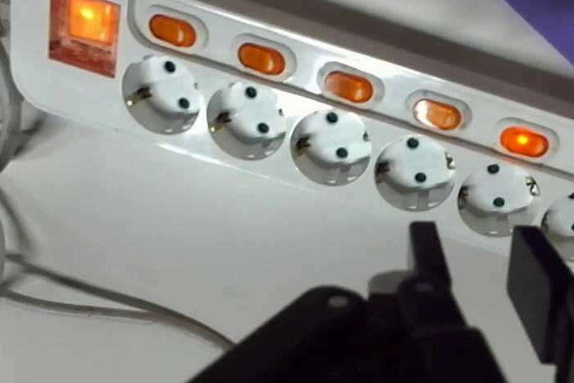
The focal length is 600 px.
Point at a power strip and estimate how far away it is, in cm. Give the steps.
Position in the image: (155, 58)
Endpoints: (307, 190), (356, 35)
Size in the image = sqrt((356 - 307)^2 + (190 - 35)^2) = 163 px
Real size ≈ 7.8 cm
Distance from the camera = focal length * real size / size in the image = 600 * 7.8 / 163 = 28.7 cm
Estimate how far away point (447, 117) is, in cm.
27.5
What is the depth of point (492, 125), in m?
0.275
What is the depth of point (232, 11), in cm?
27.0
